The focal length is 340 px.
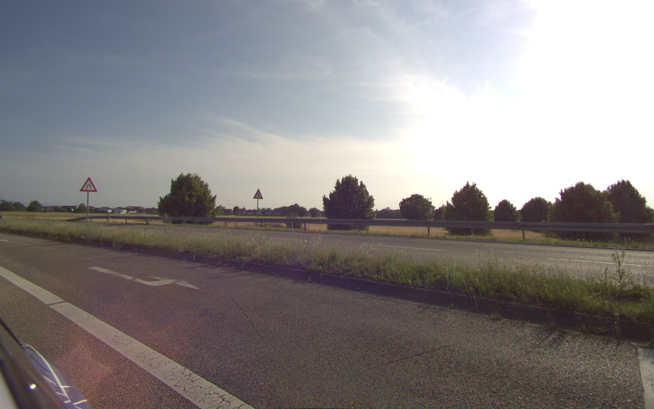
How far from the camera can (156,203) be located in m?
35.9

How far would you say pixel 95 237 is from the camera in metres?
14.8

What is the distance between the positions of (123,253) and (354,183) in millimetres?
22286

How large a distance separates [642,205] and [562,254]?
5040 centimetres

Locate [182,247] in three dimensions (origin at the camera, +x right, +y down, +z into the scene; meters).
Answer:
(-4.20, 1.28, 10.22)

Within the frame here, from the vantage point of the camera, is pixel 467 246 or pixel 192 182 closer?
pixel 467 246

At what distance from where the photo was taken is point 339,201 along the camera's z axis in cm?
2994

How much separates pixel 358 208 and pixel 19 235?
24.3 metres

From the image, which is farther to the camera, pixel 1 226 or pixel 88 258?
pixel 1 226

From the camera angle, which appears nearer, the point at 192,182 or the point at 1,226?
the point at 1,226

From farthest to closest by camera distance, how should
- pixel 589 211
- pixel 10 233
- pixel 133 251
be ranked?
1. pixel 589 211
2. pixel 10 233
3. pixel 133 251

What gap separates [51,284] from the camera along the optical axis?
22.7ft

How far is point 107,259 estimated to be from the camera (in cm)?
1030

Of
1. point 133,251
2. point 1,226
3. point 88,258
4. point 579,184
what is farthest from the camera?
point 579,184

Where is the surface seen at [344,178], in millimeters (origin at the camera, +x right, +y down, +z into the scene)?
(2110, -2285, 32309)

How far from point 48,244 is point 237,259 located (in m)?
12.2

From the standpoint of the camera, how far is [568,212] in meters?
35.5

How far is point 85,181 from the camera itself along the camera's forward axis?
17.2 meters

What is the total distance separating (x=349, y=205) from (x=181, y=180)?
18.5 meters

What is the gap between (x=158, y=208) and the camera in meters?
34.6

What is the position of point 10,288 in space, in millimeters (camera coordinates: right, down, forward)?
(-6025, 1602, 6583)

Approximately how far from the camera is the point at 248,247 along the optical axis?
9.18 m

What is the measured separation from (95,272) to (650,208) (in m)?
62.8
